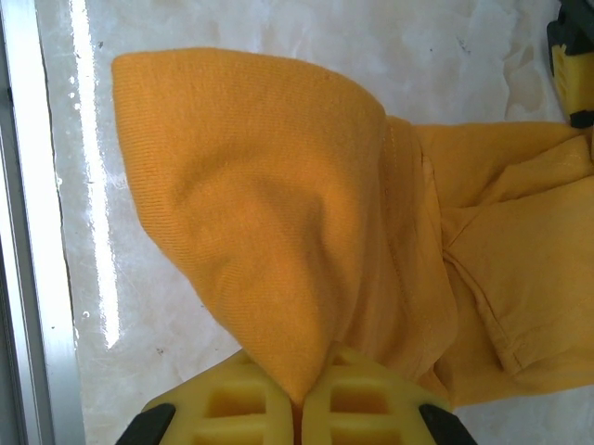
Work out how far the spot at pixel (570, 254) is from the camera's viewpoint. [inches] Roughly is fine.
9 inches.
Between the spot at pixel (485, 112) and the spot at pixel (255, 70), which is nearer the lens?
The spot at pixel (255, 70).
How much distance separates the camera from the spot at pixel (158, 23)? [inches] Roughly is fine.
8 inches.
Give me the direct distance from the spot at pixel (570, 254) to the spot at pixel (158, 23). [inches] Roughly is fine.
11 inches.
